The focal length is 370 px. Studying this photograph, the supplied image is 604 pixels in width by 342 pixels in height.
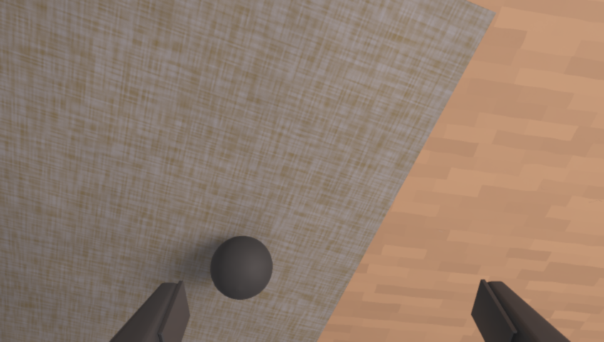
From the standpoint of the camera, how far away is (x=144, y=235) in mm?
250

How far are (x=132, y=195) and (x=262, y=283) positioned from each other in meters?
0.100

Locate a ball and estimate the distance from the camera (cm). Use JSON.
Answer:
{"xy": [241, 267], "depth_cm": 21.9}

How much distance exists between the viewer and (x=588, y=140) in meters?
0.223

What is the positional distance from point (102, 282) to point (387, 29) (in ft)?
0.843

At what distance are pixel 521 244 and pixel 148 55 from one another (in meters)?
0.269

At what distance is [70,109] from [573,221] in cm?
32.5

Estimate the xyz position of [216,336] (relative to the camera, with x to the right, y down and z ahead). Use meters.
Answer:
(-0.069, 0.134, 0.298)

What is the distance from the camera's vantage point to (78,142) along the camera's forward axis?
0.217 metres

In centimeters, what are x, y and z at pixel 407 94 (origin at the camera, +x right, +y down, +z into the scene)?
(5.9, -4.3, 20.7)

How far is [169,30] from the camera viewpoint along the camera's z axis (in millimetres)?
189

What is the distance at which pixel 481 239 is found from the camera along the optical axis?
25.7cm

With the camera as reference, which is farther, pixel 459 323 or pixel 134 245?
pixel 459 323

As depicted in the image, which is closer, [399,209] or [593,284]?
[399,209]

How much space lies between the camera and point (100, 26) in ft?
0.617

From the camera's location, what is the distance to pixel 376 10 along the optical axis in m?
0.186

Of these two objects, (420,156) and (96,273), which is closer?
(420,156)

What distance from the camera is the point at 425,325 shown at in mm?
297
